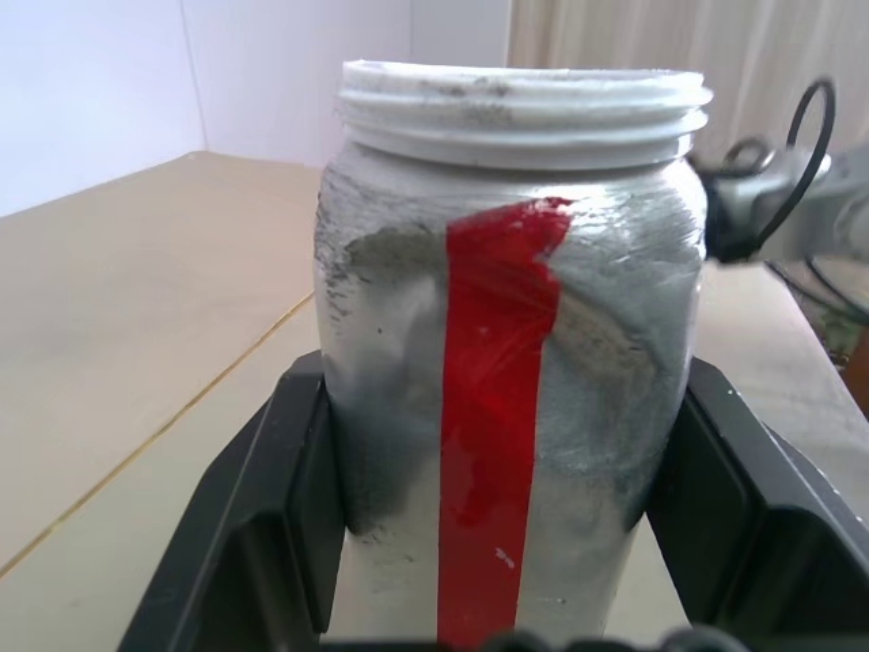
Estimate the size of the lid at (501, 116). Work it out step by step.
Physical size ≈ 4.2 cm
Edge pixels: (339, 112), (705, 123)
Size in the image = √((705 − 339)² + (123 − 112)²) = 366 px
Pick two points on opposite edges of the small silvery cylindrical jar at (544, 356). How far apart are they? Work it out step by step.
Physical size ≈ 4.6 cm
Edge pixels: (322, 347), (687, 363)
Size in the image = √((687 − 322)² + (363 − 347)²) = 365 px
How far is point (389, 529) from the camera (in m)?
0.075
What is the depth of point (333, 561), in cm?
7.5
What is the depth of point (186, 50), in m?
0.694
